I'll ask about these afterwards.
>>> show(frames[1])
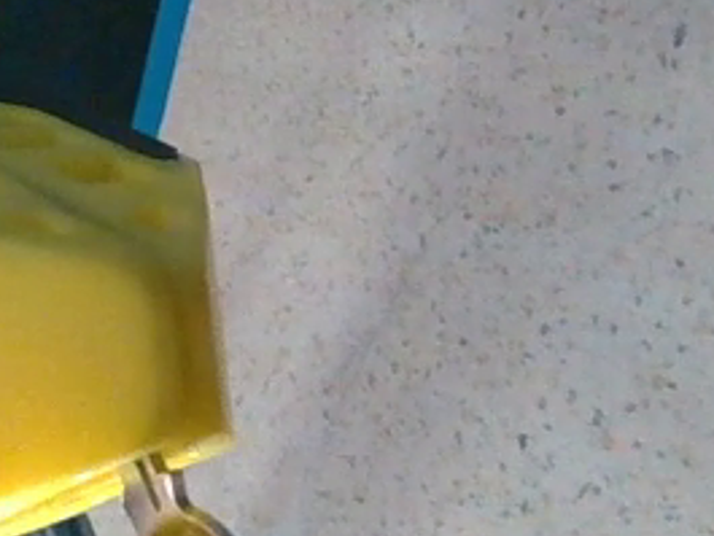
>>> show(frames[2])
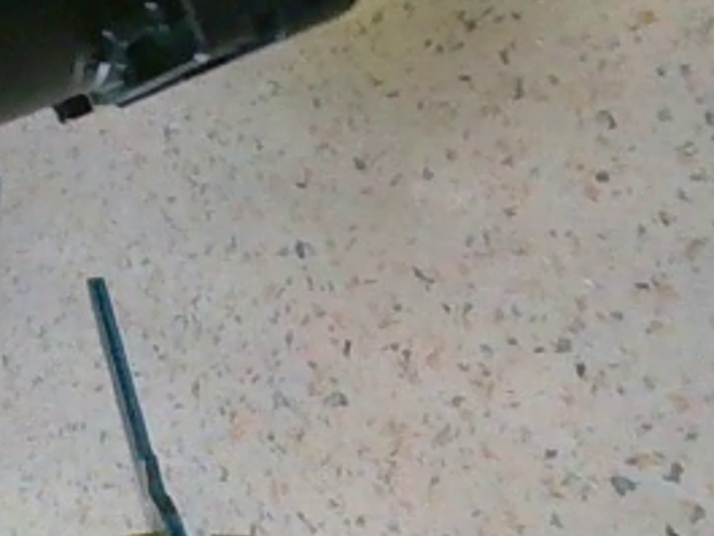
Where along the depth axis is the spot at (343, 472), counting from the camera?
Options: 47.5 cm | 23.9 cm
23.9 cm
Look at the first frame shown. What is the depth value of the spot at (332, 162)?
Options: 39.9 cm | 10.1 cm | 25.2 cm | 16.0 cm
39.9 cm
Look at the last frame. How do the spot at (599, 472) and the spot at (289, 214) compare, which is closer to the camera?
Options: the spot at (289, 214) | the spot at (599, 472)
the spot at (599, 472)
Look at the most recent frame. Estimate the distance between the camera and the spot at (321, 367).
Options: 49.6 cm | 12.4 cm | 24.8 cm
24.8 cm
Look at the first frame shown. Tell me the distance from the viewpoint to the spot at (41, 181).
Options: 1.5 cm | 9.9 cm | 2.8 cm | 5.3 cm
9.9 cm
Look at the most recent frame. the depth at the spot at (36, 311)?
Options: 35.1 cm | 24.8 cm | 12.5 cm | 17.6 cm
35.1 cm
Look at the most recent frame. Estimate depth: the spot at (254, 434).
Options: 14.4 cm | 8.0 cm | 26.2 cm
26.2 cm
